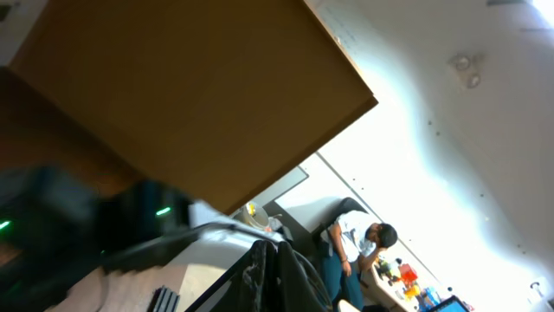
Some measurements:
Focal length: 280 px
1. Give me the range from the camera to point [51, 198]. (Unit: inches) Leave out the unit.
9.0
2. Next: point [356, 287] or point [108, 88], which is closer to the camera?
point [108, 88]
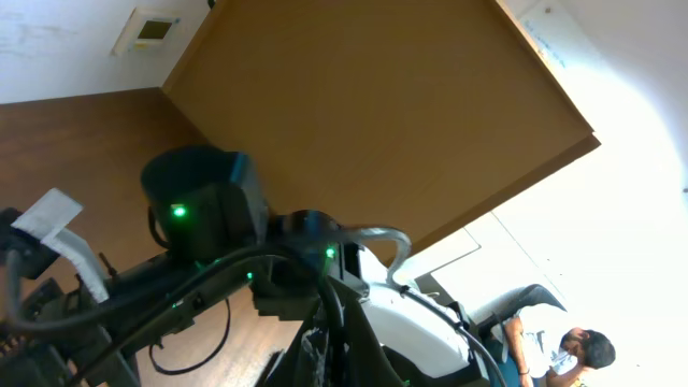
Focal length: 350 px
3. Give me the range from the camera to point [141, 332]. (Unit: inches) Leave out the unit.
9.2
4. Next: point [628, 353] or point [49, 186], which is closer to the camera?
point [49, 186]
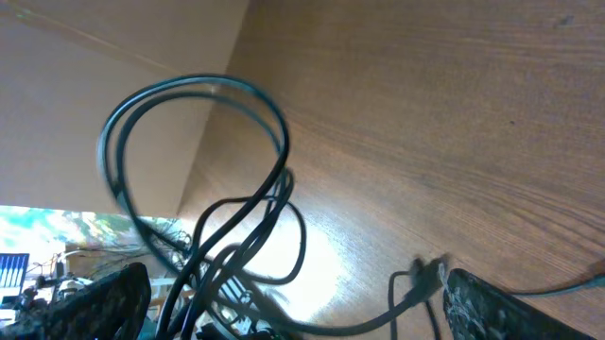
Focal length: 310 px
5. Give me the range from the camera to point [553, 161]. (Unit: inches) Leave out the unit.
12.0
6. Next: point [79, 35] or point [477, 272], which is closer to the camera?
point [477, 272]
